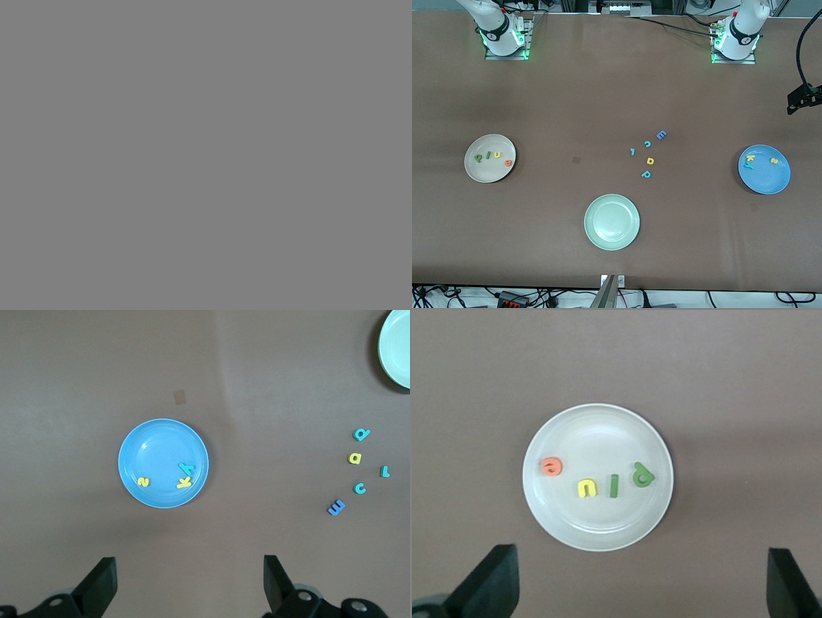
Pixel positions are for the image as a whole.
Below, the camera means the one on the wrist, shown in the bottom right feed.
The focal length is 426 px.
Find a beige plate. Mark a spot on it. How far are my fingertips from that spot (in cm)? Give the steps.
Where the fingertips would meet: pixel (646, 555), depth ≈ 16.4 cm
Beige plate: pixel (598, 523), depth ≈ 57.9 cm
Ahead = object depth - fingertip depth = 57.9 - 16.4 = 41.5 cm
Right of the fingertips ≈ -9.3 cm
Down from the fingertips ≈ 10.6 cm
Distance = sqrt(ahead^2 + right^2 + down^2) = sqrt(41.5^2 + (-9.3)^2 + 10.6^2) = 43.8 cm
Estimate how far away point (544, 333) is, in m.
0.570
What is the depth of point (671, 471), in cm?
55.4
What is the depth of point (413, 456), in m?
0.584
